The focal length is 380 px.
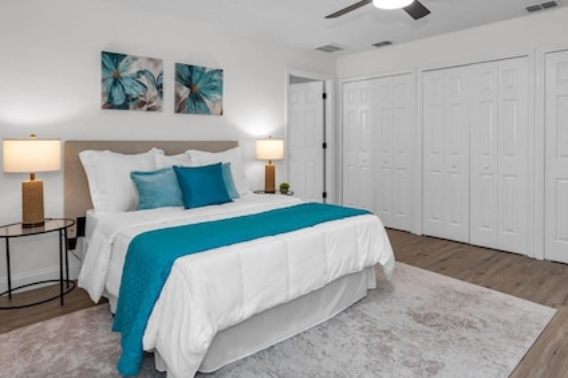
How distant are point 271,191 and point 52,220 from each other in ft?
7.01

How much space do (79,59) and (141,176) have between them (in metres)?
1.23

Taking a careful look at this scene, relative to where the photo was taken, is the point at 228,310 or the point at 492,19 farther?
the point at 492,19

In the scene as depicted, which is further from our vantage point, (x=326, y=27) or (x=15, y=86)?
(x=326, y=27)

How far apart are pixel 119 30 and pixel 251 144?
1.79 meters

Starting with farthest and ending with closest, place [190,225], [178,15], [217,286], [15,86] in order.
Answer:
[178,15], [15,86], [190,225], [217,286]

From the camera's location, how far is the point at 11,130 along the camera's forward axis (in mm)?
3410

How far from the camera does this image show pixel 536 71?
357 cm

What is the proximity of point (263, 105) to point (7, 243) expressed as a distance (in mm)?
2897

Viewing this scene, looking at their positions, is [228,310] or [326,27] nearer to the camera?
[228,310]

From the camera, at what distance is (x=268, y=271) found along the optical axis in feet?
7.36

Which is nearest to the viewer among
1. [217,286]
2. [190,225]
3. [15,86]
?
[217,286]

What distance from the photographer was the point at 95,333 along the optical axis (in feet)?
8.84

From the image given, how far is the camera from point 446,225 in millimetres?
4550

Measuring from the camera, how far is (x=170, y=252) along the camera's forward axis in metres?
2.12

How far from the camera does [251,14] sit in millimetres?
3908

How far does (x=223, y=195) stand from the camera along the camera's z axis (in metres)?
3.53

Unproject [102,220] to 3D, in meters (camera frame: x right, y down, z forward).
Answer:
(-1.34, 0.23, 3.11)

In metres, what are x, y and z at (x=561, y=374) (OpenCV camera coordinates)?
(1.48, 0.99, 1.88)

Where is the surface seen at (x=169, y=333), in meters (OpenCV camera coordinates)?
(-0.54, 0.69, 1.97)

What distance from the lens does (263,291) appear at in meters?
2.21

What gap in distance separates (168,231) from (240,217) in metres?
0.53

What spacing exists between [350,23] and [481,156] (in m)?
2.12
